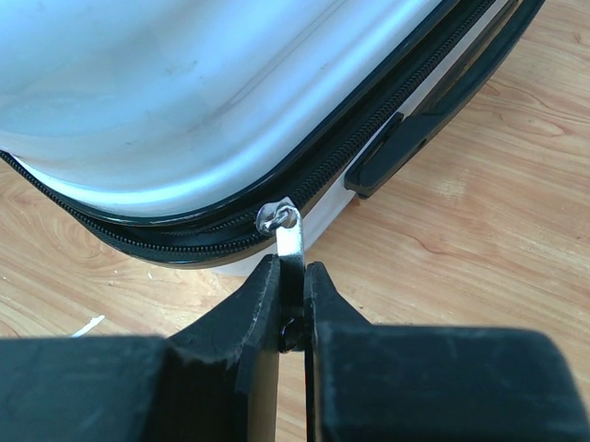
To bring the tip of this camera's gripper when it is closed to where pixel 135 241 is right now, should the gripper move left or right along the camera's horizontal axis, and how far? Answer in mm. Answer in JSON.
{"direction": "left", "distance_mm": 57}

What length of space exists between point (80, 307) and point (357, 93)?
0.781 feet

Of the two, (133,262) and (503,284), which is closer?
(503,284)

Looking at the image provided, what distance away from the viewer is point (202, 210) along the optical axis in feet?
0.455

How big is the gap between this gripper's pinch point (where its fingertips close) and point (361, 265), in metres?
0.118

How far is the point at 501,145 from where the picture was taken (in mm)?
269

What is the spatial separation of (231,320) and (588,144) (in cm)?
28.8

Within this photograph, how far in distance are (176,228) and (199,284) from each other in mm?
134

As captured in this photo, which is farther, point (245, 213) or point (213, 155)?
point (245, 213)

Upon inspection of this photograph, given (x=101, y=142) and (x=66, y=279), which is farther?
(x=66, y=279)

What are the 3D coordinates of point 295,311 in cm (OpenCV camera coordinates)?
(0.0, 2.8, 12.5)

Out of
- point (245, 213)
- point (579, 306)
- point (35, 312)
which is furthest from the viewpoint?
point (35, 312)

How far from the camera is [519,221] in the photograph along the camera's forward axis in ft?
0.832

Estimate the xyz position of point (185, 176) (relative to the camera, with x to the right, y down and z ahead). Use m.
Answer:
(-0.035, -0.014, 0.127)

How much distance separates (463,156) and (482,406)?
0.880 feet

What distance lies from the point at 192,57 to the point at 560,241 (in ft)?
0.832

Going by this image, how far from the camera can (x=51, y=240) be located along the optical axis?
28.9 centimetres

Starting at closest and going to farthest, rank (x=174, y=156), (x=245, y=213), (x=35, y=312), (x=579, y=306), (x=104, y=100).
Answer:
(x=104, y=100) → (x=174, y=156) → (x=245, y=213) → (x=579, y=306) → (x=35, y=312)

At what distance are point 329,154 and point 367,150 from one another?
3.1 centimetres

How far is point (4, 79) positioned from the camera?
0.085 m

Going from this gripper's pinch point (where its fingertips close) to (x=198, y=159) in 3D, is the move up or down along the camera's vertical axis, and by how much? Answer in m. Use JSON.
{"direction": "up", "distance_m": 0.036}

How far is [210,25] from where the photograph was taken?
0.092 meters

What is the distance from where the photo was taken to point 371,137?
151 millimetres

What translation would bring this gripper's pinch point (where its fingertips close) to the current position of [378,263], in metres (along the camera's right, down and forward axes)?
(0.055, 0.011, 0.108)

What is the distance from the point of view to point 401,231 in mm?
261

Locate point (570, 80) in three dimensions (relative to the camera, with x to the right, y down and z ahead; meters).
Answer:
(0.199, -0.102, 0.275)

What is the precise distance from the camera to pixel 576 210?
0.251 m
